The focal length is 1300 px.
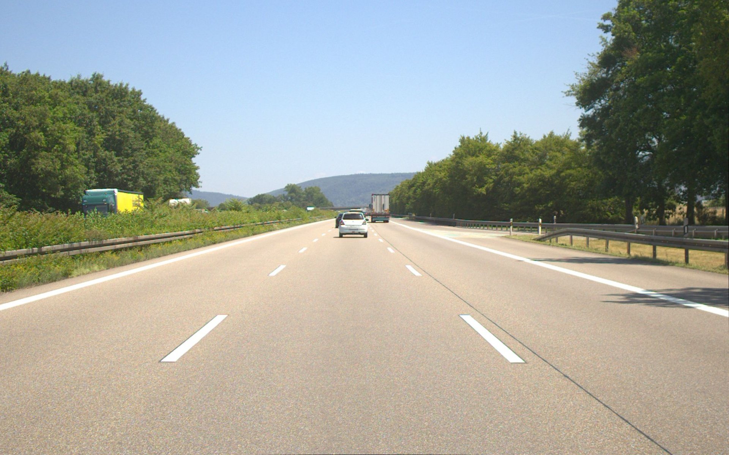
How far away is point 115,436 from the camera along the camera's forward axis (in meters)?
8.81

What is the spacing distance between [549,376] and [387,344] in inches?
128

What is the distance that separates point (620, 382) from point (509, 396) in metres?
1.40

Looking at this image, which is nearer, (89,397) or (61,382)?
(89,397)

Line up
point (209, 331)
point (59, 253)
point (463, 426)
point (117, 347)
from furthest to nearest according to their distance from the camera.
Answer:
1. point (59, 253)
2. point (209, 331)
3. point (117, 347)
4. point (463, 426)

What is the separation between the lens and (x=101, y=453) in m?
8.23

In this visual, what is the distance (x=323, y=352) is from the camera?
14125 mm

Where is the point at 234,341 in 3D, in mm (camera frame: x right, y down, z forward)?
(-1504, 1390, 15353)

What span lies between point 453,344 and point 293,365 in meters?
2.72

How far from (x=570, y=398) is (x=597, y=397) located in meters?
0.27

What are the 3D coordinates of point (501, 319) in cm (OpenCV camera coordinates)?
(198, 136, 1845)

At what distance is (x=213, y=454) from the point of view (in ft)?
26.7

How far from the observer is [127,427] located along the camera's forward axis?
360 inches

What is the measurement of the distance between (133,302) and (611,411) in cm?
1300

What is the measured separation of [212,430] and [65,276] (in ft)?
65.6

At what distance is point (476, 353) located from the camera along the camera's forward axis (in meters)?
14.0

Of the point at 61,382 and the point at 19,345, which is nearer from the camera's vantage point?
the point at 61,382

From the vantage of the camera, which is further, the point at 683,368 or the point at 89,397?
the point at 683,368

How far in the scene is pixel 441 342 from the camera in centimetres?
1506

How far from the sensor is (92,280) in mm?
27878

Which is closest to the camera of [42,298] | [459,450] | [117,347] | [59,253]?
[459,450]

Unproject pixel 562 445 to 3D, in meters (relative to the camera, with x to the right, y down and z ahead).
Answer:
(1.31, 1.45, 8.50)

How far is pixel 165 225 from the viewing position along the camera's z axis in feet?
169
